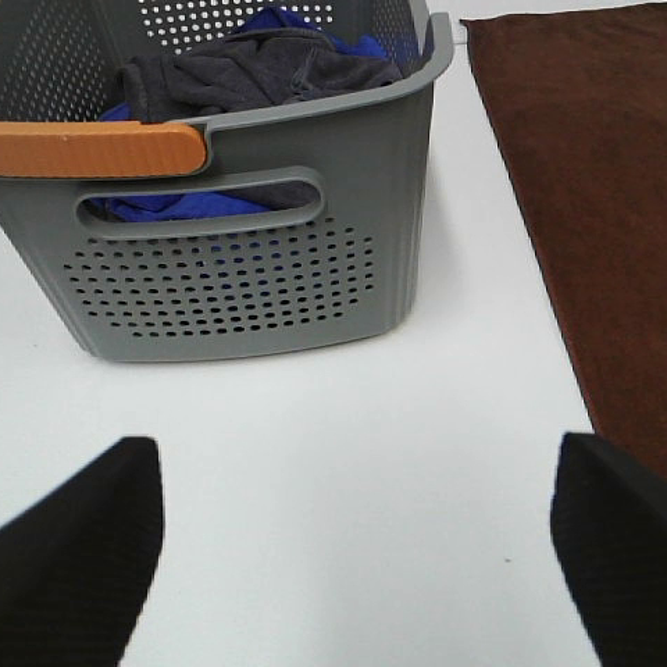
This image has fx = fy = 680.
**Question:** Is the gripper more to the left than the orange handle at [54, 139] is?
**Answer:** no

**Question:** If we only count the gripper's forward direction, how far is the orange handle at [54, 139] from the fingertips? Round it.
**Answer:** Along the gripper's pointing direction, the orange handle at [54, 139] lies ahead of the fingertips by 21 cm.

